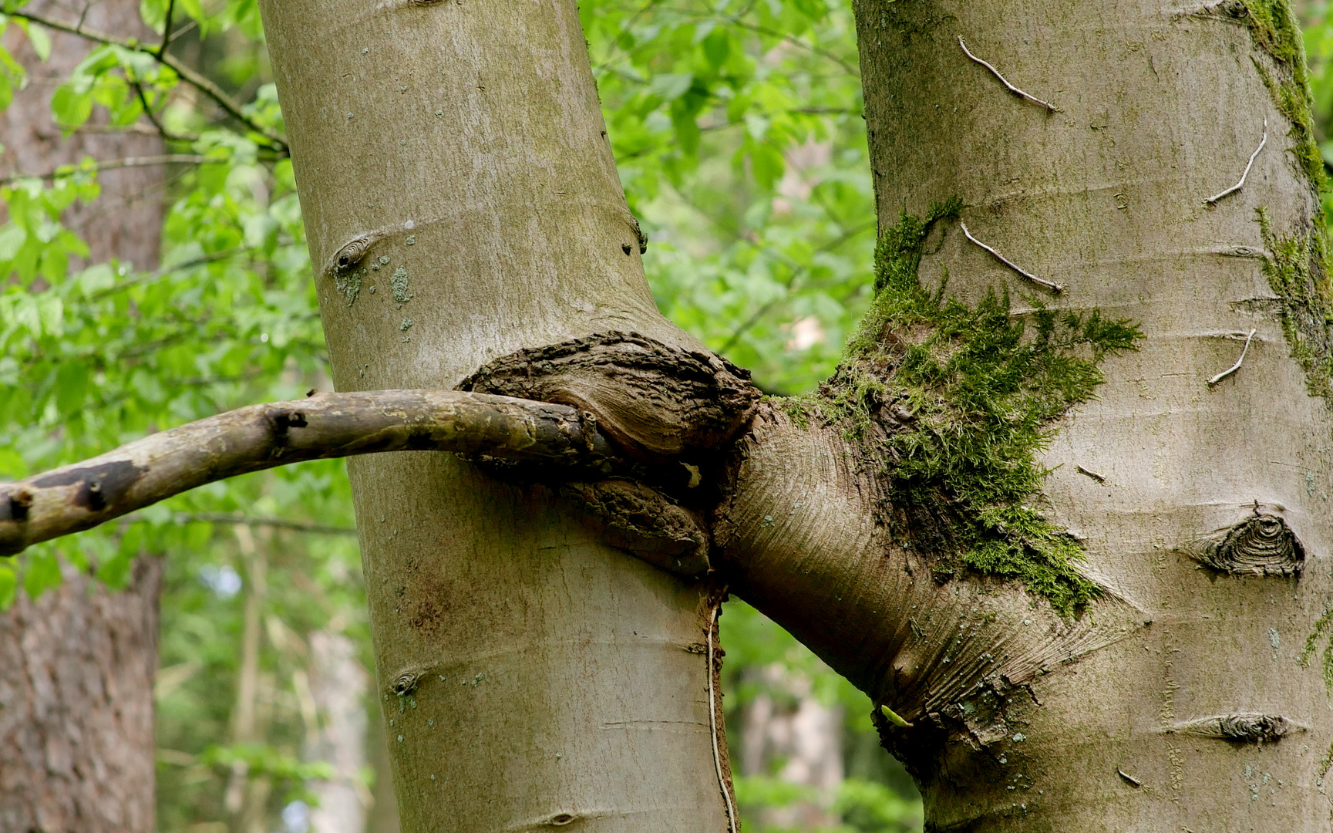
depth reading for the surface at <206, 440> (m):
0.95
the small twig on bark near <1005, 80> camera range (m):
1.33
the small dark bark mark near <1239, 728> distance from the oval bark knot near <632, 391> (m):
0.59
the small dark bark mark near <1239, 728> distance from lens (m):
1.16
